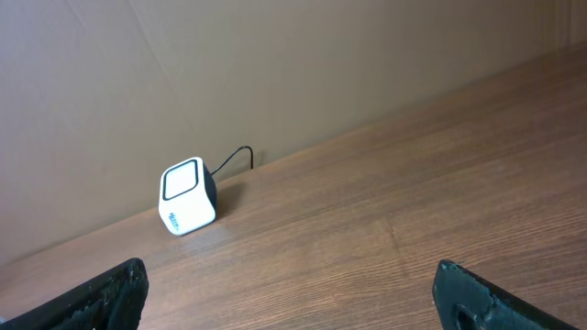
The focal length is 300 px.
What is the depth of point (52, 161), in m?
0.65
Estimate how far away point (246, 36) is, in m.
0.55
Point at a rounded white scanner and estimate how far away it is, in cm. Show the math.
Pixel: (188, 186)
Endpoints: (159, 208), (214, 184)
Size in the image = sqrt((214 - 159)^2 + (208 - 184)^2) = 60 px
Actual size: about 10.2 cm
Depth = focal length * actual size / size in the image = 300 * 10.2 / 60 = 51.0 cm
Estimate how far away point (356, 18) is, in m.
0.54
